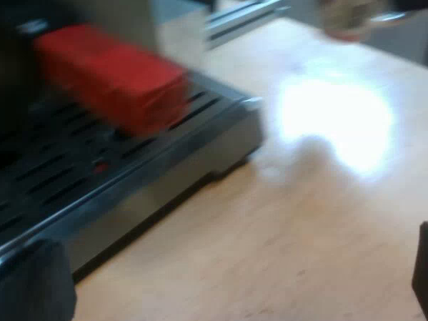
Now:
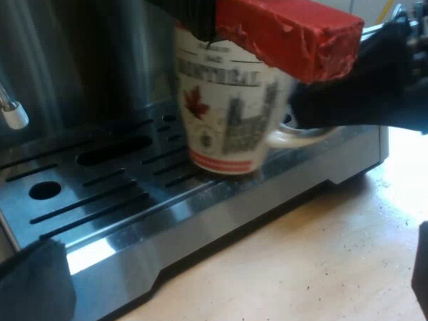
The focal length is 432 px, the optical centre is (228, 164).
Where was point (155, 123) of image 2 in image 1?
[24, 134]
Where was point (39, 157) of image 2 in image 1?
out of view
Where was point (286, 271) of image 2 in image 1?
[179, 267]
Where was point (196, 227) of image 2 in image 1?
[80, 245]
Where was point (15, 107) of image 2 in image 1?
out of view
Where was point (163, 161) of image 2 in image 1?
[37, 178]
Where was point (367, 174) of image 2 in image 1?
[251, 156]
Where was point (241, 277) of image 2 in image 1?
[135, 282]
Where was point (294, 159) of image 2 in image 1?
[176, 157]
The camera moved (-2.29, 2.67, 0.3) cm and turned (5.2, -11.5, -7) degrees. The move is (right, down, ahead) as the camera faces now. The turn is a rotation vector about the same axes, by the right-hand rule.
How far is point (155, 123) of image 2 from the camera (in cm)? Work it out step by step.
Match in image 1: (24, 134)
Lens distortion: small
Corrected for the turn = (24, 134) rotated by (-5.2, 11.5, 7) degrees = (125, 156)
Disparity in y = 156 − 123 = 33 px
Pixels from centre = 156 − 164 = -8 px
Depth = (focal length × move down − pixels from centre × move ahead) ÷ disparity = (432 × 2.67 − (-8) × 0.3) ÷ 33 = (1153.44 − (-2.4)) ÷ 33 = 1155.84 ÷ 33 = 35.0 cm
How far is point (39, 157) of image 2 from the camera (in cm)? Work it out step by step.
Match in image 1: out of view, so can't triangulate
Depth ≈ 30.1 cm
